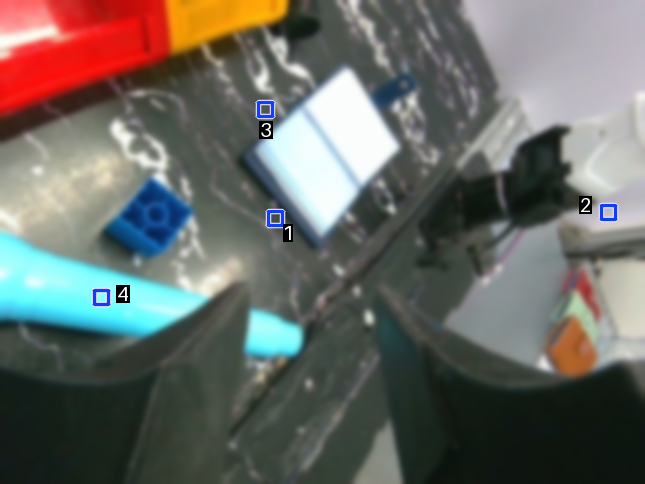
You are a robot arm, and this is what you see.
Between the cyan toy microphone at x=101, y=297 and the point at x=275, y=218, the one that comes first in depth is the cyan toy microphone at x=101, y=297.
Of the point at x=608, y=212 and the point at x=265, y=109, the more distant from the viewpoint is the point at x=608, y=212.
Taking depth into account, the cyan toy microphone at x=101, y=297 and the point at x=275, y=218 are 154 mm apart.
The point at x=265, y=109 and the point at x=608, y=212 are 660 mm apart.
